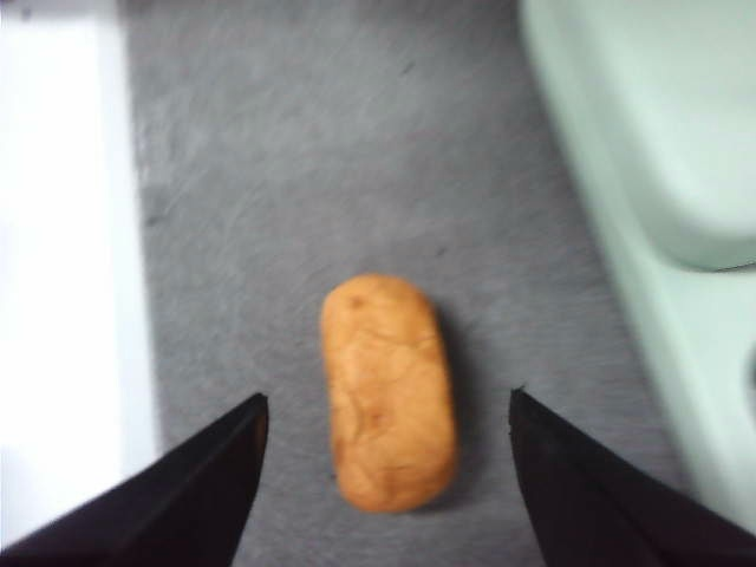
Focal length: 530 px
Quick sanity check: is the potato @ (390, 386) closer than 19 centimeters to the end effector tips? Answer yes or no. -> Yes
